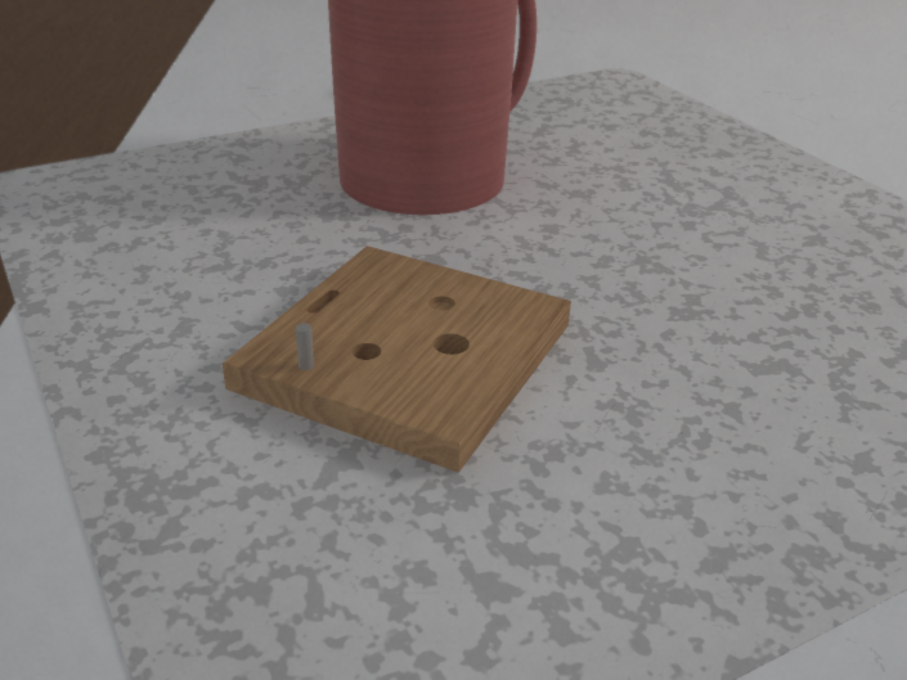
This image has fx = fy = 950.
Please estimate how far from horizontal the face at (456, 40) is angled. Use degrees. 90°
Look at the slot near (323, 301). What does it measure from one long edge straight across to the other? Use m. 0.005 m
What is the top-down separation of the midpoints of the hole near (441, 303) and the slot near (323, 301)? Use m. 0.050 m
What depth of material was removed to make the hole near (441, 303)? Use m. 0.003 m
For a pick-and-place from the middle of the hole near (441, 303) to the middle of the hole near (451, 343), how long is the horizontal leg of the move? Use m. 0.030 m
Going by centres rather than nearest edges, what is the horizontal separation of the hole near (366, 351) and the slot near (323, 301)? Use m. 0.042 m
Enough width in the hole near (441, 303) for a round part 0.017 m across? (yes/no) no
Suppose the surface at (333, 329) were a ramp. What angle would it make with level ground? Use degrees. 0°
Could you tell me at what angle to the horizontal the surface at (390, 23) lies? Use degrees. 90°
